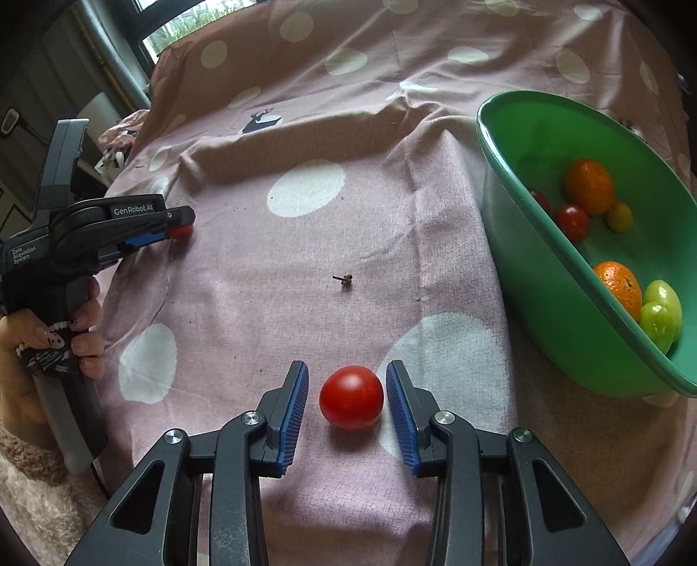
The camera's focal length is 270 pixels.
Prompt: Pushing it away from the image centre, which direction does the wide green plastic bowl located at (531, 134) go: left or right?
Response: Right

Prompt: Where would you grab the wide green plastic bowl located at (531, 134), its left or right side, to pull it out toward the nearest side edge of the image?
Response: Right

